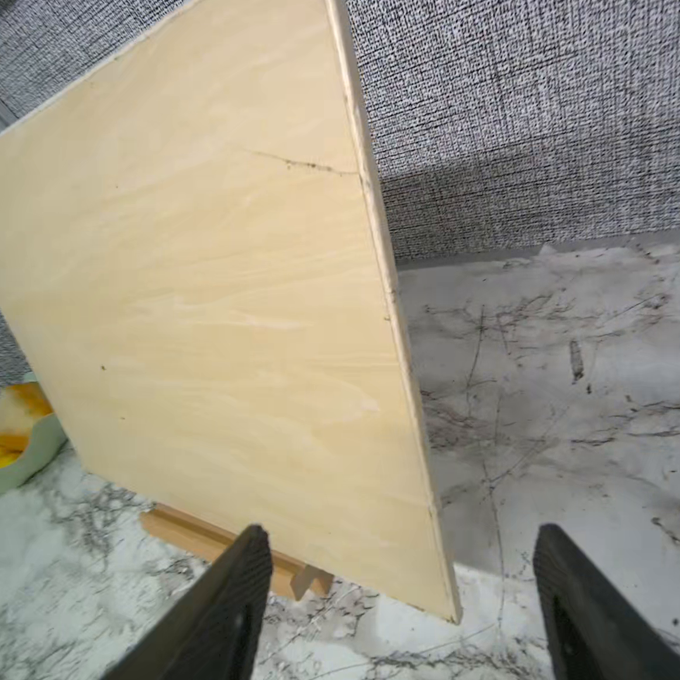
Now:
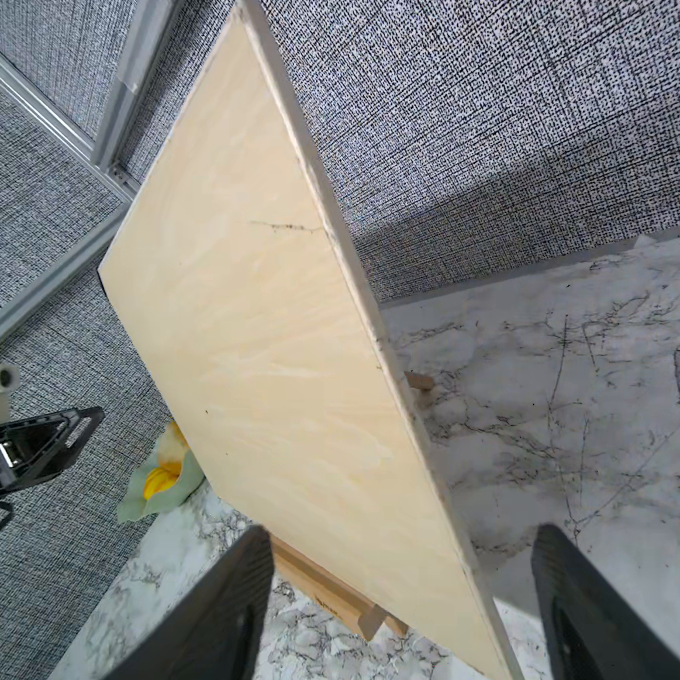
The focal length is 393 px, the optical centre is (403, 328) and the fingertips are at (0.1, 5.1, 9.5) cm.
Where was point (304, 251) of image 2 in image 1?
[323, 194]
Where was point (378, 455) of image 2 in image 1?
[359, 408]
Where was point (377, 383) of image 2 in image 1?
[380, 335]
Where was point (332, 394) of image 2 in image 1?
[318, 345]
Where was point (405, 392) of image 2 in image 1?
[407, 344]
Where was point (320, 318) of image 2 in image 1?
[324, 266]
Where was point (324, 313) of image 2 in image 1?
[332, 260]
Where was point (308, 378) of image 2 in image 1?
[290, 327]
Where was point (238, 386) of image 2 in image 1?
[172, 337]
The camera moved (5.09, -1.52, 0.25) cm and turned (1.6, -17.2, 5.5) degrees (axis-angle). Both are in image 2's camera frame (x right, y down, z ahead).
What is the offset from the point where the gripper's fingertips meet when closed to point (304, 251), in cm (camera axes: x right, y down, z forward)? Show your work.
Match in image 1: (323, 194)
Lens distortion: small
With the camera's turn undone = (323, 194) rotated by (-1.6, 17.2, -5.5) degrees = (431, 211)
Disparity in x = 431 - 304 = 127 px
Pixels from centre = 431 - 403 = 28 px
Depth = (focal length · move right - pixels from centre · move ahead) / disparity = (393 · 5.09 - 28 · 0.25) / 127 = (2000.37 - 7) / 127 = 1993.37 / 127 = 15.7 cm
Right of the camera ≈ -4.0 cm
Down from the camera ≈ -2.9 cm
Offset = (right, down, depth) - fingertips = (-4.0, -2.9, 15.7) - (0.1, 5.1, 9.5) = (-4.1, -8.0, 6.2) cm
Would closing now pinch that exact spot? no
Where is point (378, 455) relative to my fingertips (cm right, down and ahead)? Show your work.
Match in image 1: (359, 408)
Lens distortion: small
With the camera's turn undone = (359, 408) rotated by (-1.6, 17.2, -5.5) degrees = (487, 419)
Disparity in x = 487 - 378 = 109 px
Pixels from centre = 487 - 403 = 84 px
Depth = (focal length · move right - pixels from centre · move ahead) / disparity = (393 · 5.09 - 84 · 0.25) / 109 = (2000.37 - 21) / 109 = 1979.37 / 109 = 18.2 cm
Right of the camera ≈ -1.2 cm
Down from the camera ≈ 5.5 cm
Offset = (right, down, depth) - fingertips = (-1.2, 5.5, 18.2) - (0.1, 5.1, 9.5) = (-1.3, 0.4, 8.7) cm
Would closing now pinch that exact spot? no
